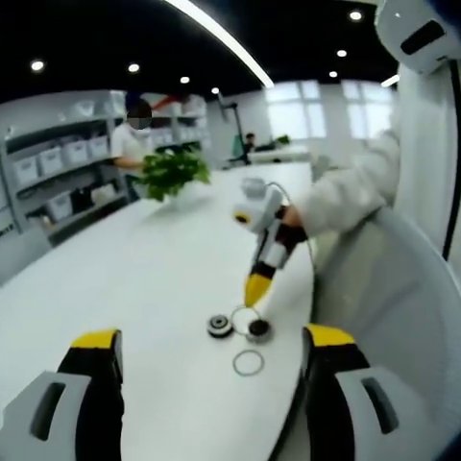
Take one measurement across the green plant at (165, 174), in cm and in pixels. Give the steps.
Physical span ≈ 30.7 cm
Endpoints: (140, 184), (202, 160)
Span in pixels = √((202 − 140)² + (184 − 160)²) = 66 px
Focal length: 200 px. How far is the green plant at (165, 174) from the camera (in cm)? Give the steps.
Depth = focal length × physical span / span in pixels = 200 × 30.7 / 66 = 93.0 cm
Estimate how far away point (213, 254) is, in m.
0.55
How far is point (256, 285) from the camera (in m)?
0.27
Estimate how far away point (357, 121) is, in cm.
328.6
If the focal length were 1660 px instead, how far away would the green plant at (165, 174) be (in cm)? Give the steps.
Depth = focal length × physical span / span in pixels = 1660 × 30.7 / 66 = 772.2 cm
